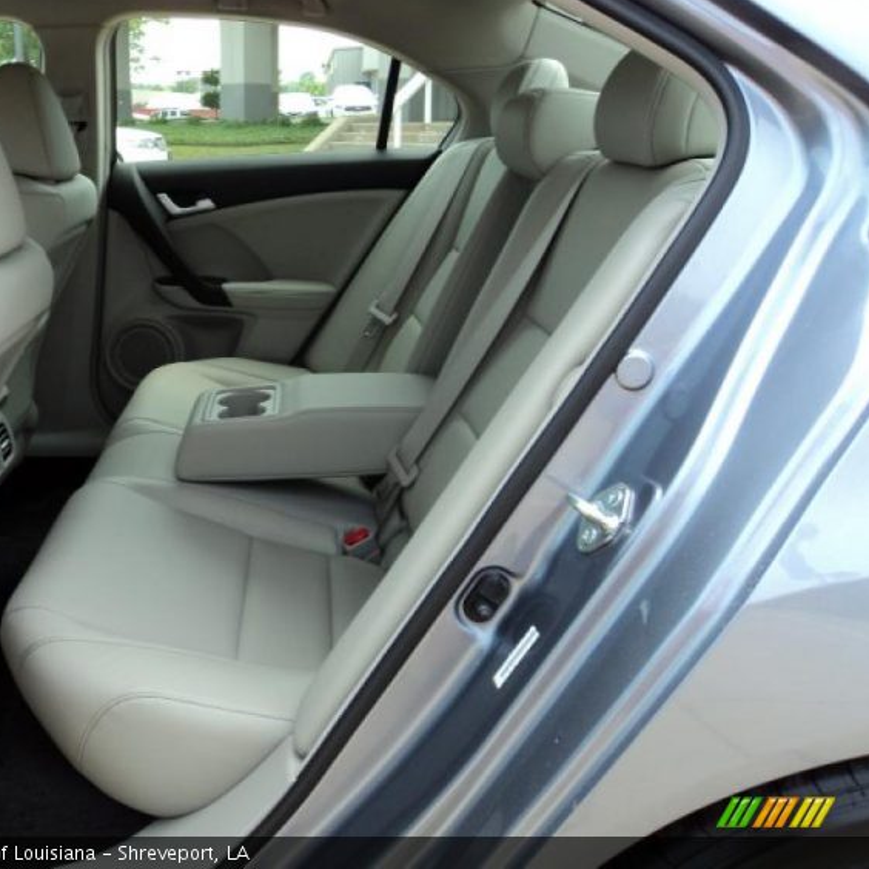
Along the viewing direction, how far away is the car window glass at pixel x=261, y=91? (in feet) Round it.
It's roughly 12 feet from the lens.

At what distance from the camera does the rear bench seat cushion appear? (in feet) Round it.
7 feet.

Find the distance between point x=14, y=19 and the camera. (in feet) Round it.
Approximately 12 feet.

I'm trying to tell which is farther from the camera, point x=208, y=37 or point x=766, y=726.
Point x=208, y=37, I'd say.

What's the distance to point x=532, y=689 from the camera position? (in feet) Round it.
6 feet from the camera.

